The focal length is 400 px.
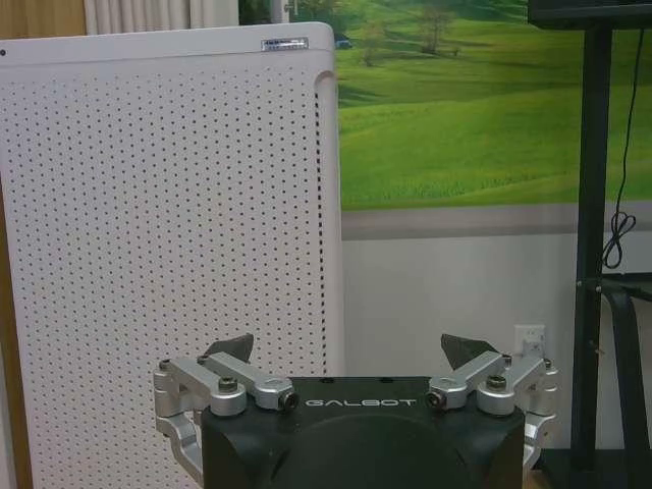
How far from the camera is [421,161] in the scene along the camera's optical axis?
3.615 feet

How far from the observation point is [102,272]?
65.4 centimetres

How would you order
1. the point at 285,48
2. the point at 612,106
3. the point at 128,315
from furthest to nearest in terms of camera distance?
1. the point at 612,106
2. the point at 128,315
3. the point at 285,48

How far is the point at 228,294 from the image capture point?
25.30 inches

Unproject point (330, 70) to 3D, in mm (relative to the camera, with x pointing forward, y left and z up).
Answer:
(614, -4, 277)

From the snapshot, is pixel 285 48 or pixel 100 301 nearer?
pixel 285 48

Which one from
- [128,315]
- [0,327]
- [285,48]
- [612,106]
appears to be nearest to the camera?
[285,48]

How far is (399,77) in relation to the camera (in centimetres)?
108.2

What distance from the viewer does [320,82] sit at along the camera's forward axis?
61.0cm

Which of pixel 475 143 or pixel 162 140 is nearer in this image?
pixel 162 140

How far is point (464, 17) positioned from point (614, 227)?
69.1 centimetres

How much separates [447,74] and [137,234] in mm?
882

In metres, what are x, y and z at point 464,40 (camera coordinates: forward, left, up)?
(1.059, -0.362, 0.561)

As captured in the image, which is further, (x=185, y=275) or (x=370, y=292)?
(x=370, y=292)

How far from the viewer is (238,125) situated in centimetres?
61.7

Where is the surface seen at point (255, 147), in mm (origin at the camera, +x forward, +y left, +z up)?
(618, 112, 160)

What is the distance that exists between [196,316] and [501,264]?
0.843 meters

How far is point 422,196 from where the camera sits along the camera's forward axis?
111.2 cm

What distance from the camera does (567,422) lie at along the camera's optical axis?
1145 mm

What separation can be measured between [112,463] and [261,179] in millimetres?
553

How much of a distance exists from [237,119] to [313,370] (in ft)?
1.342

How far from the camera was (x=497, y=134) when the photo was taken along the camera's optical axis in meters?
1.079

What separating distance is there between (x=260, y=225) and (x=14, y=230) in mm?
413
